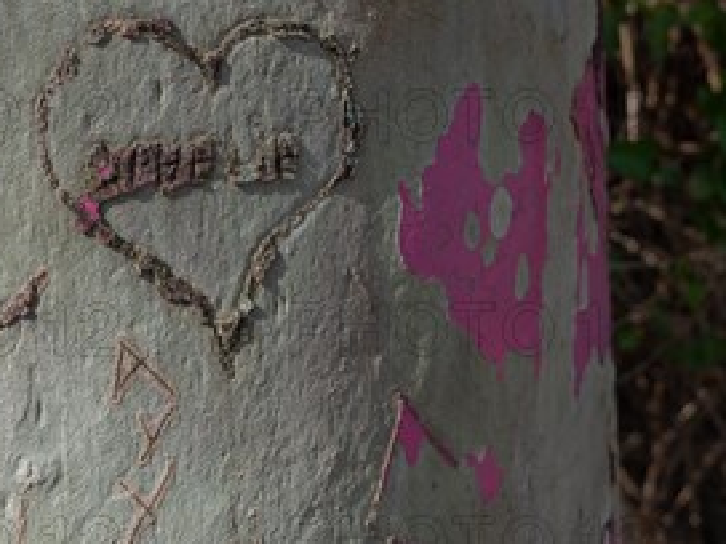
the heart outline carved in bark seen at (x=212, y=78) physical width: 13cm
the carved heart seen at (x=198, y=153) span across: 13cm
